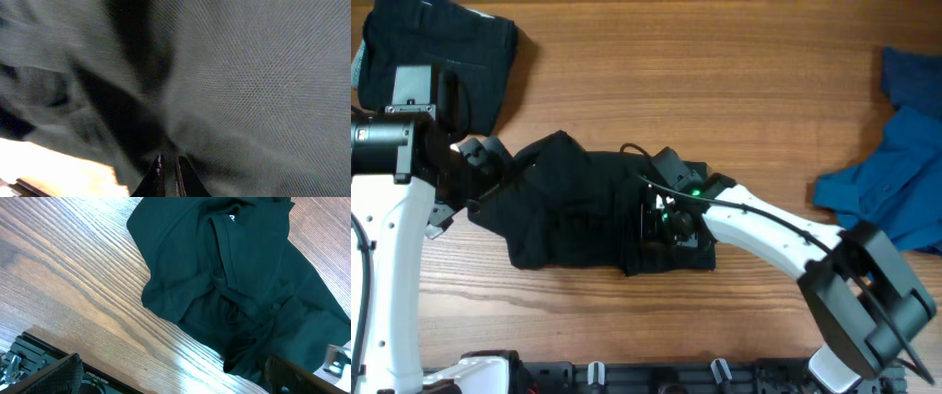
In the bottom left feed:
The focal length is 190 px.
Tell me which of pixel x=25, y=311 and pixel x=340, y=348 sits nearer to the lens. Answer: Pixel x=340, y=348
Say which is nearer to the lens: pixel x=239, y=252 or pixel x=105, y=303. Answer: Pixel x=239, y=252
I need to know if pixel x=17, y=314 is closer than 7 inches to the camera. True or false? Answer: False
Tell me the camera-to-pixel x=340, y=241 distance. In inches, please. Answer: 12.3 inches
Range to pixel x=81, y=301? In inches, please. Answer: 12.5 inches
